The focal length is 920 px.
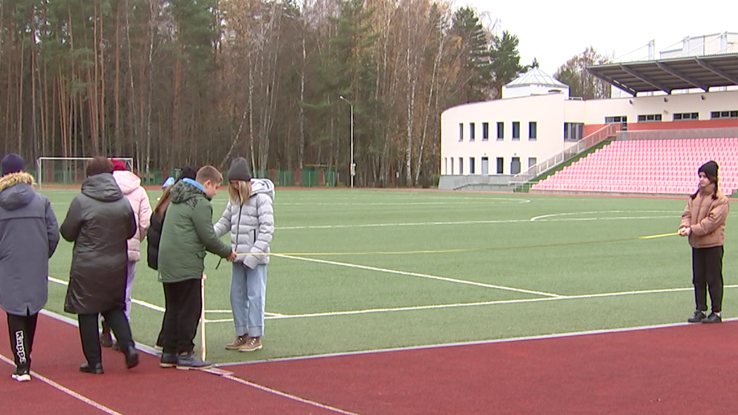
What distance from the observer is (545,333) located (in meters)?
10.3

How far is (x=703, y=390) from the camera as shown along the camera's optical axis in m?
7.49

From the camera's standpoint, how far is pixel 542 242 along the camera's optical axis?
22.9 metres

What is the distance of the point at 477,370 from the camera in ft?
26.9

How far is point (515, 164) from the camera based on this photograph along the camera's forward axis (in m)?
79.7

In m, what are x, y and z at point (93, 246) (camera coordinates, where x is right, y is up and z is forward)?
(-2.37, -0.33, 7.93)

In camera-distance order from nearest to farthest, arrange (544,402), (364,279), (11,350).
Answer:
(544,402) → (11,350) → (364,279)

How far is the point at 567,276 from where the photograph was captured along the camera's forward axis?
16.0 m

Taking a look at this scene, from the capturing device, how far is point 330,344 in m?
9.52

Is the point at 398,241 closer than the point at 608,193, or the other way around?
the point at 398,241

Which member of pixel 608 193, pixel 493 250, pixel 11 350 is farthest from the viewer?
pixel 608 193

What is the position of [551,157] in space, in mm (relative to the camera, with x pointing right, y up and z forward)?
(15110, 4158, 76640)

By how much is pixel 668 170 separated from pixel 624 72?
12.1 meters

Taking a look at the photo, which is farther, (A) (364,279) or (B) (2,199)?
(A) (364,279)

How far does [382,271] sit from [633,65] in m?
60.5

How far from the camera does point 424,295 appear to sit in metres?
13.5

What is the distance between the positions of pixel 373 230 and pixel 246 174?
740 inches

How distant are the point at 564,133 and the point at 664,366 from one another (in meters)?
71.4

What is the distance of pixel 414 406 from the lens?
6.92 metres

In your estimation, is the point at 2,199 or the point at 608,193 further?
the point at 608,193

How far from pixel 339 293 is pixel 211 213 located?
17.5 feet

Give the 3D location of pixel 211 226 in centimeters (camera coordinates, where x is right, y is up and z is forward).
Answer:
(-141, -17, 827)

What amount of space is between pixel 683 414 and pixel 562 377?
52.0 inches
